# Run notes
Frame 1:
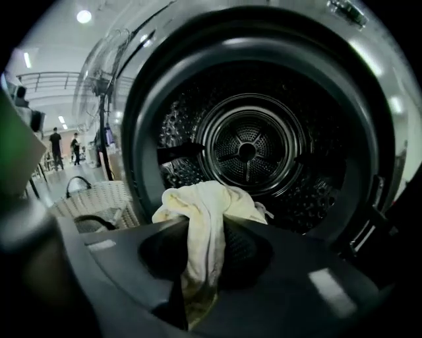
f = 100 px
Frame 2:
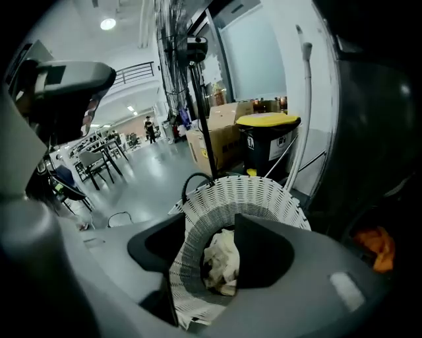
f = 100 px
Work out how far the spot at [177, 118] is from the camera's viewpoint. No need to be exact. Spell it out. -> one hundred two inches
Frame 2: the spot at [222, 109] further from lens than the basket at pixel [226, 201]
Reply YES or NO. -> YES
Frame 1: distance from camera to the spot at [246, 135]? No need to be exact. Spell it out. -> eighteen inches
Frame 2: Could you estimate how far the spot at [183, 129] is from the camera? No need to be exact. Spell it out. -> one hundred one inches
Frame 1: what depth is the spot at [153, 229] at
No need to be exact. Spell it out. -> two inches
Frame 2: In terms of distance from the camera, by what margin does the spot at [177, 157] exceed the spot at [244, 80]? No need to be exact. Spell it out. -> thirty-one inches
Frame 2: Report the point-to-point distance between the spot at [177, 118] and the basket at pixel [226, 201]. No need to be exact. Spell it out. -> one hundred twelve inches
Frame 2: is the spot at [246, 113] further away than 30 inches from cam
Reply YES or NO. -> YES
